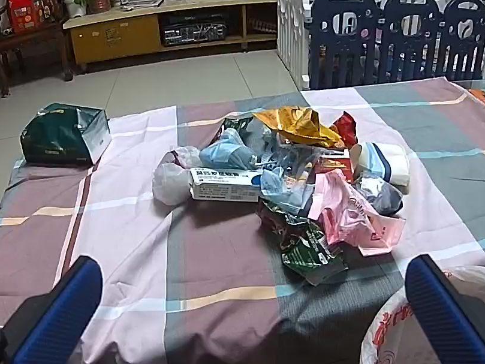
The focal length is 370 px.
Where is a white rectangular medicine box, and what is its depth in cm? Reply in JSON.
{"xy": [225, 184], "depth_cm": 47.6}
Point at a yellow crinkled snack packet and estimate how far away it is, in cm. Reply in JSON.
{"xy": [298, 124], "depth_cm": 55.1}
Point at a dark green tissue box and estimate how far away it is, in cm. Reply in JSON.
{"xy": [64, 134], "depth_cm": 58.3}
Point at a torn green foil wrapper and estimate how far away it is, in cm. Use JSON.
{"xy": [309, 249], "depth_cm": 39.7}
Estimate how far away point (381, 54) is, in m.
1.781
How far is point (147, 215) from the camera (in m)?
0.498
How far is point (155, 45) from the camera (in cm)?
236.1
